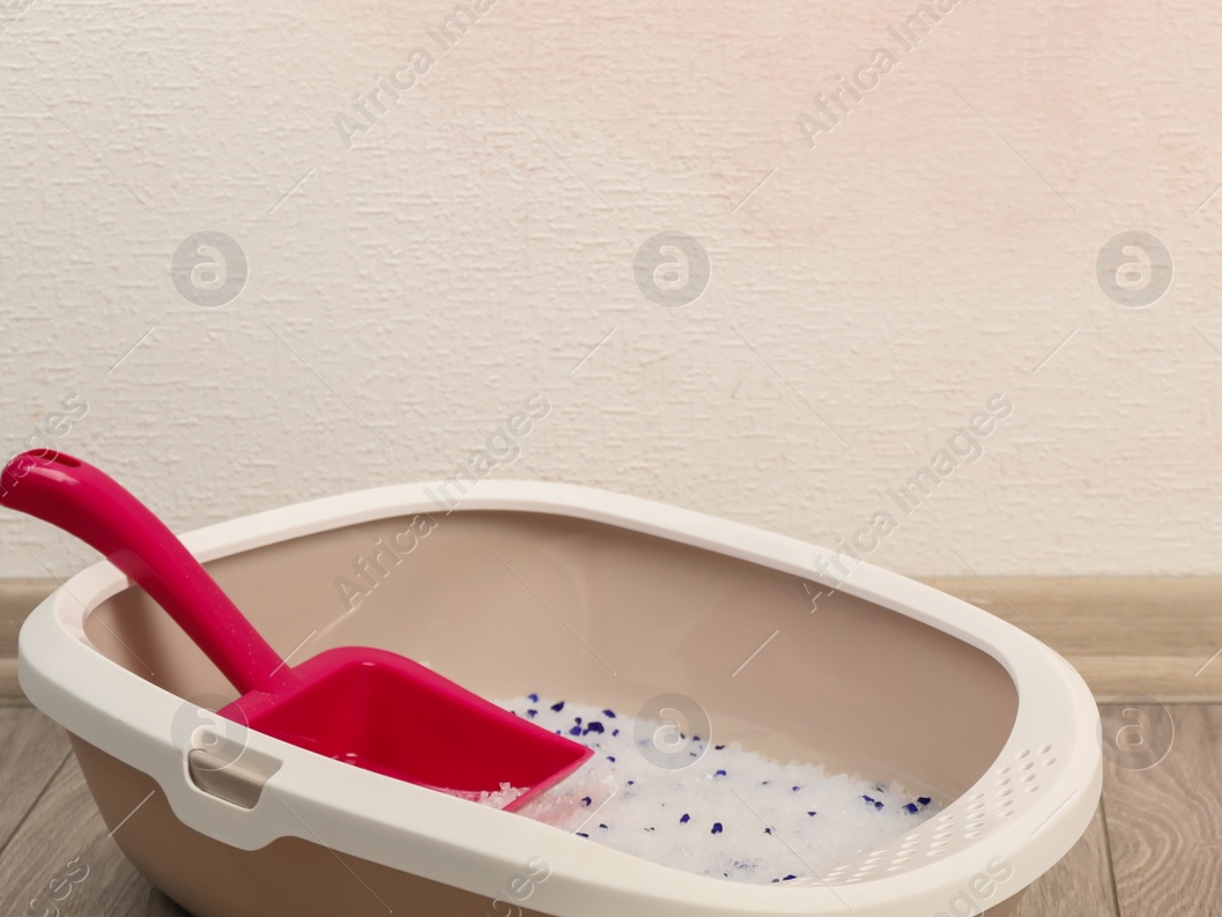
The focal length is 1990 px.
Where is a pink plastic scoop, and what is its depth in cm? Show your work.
Pixel: (309, 689)
Opposite edges: (4, 479), (537, 795)
Apparent size = √((537 − 4)² + (795 − 479)²) = 620 px
True size ≈ 28.8 cm
Depth = focal length × true size ÷ apparent size = 1990 × 28.8 ÷ 620 = 92.4 cm
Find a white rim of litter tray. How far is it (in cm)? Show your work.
Pixel: (574, 858)
Opposite edges: (26, 688), (1091, 813)
Apparent size = √((1091 − 26)² + (813 − 688)²) = 1072 px
True size ≈ 41.3 cm
Depth = focal length × true size ÷ apparent size = 1990 × 41.3 ÷ 1072 = 76.7 cm
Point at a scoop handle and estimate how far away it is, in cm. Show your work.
Pixel: (142, 559)
Opposite edges: (21, 455), (283, 677)
Apparent size = √((283 − 21)² + (677 − 455)²) = 343 px
True size ≈ 15.2 cm
Depth = focal length × true size ÷ apparent size = 1990 × 15.2 ÷ 343 = 88.2 cm
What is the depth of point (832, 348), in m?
1.09
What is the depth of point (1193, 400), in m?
1.11
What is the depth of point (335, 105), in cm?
105.2
